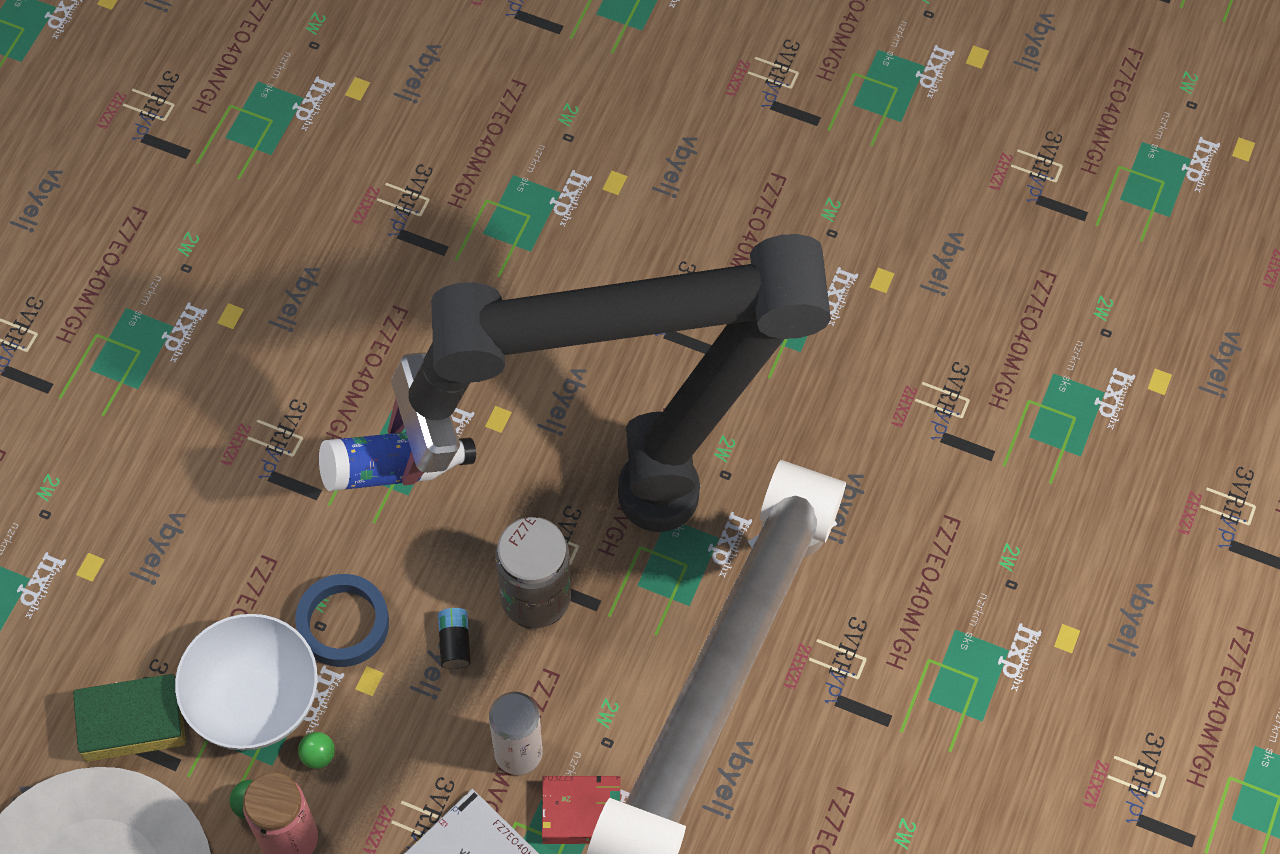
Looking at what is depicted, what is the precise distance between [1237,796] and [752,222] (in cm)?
88.8

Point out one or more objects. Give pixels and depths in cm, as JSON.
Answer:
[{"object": "battery", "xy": [454, 638], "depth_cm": 261.0}, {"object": "can", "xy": [516, 733], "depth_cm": 245.8}]

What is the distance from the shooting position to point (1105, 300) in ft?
9.311

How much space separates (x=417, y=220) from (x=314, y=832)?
0.780 meters

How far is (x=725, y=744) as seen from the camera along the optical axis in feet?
8.514

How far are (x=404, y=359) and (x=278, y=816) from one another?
493mm

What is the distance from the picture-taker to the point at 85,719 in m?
2.560

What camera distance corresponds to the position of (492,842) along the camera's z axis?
2.532m

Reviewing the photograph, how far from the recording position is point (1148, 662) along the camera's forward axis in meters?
2.641

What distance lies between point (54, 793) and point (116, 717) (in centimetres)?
10.4

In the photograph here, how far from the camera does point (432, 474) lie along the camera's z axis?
2575 millimetres

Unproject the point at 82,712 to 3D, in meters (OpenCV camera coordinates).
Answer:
(-0.607, 0.311, 2.564)

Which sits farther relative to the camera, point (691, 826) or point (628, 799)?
point (691, 826)

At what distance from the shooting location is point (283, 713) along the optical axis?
2599 mm

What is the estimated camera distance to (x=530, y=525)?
2.545 metres

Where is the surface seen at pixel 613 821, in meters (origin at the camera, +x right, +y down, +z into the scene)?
(-0.022, 0.332, 1.977)

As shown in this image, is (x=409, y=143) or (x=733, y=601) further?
(x=409, y=143)

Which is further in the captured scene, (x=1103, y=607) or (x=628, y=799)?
(x=1103, y=607)
